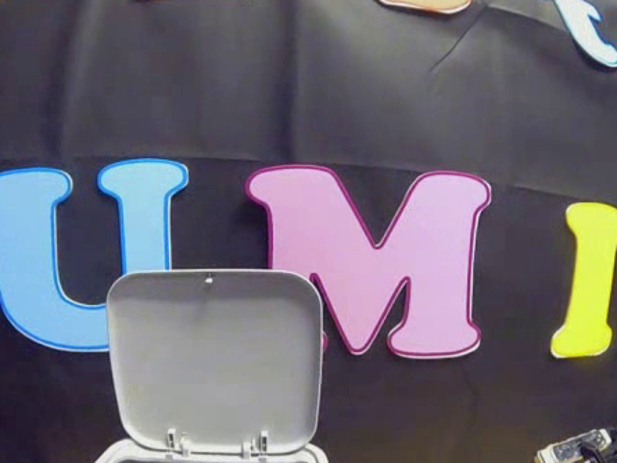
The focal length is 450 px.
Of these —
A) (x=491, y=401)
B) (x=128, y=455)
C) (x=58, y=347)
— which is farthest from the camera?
(x=491, y=401)

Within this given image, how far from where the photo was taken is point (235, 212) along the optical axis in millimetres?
626

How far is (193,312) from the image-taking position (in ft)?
1.228

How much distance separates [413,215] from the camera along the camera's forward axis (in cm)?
63.6

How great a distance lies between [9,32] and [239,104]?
0.465 m

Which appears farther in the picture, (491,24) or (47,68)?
(491,24)

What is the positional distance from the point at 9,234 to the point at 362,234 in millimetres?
534

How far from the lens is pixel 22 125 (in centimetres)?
58.1

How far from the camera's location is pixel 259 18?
652mm

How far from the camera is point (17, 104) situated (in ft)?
1.907

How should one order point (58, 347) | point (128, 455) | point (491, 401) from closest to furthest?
point (128, 455) → point (58, 347) → point (491, 401)

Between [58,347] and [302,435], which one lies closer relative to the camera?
[302,435]

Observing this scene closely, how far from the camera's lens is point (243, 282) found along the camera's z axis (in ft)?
1.241

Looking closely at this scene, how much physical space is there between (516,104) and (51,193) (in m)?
0.756

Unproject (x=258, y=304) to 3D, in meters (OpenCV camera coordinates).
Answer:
(-0.044, 0.072, 0.381)

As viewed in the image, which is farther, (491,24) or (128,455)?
(491,24)

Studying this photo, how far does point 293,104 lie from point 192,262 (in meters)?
0.305

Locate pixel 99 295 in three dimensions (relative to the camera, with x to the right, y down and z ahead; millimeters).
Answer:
(-305, 100, 588)

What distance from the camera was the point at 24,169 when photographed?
57.8cm

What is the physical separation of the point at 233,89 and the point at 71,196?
0.302 m

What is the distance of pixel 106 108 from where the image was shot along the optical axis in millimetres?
606

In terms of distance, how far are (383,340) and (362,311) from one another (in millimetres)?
62

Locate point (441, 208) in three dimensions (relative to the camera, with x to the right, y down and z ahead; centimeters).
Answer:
(19.7, -4.3, 63.9)
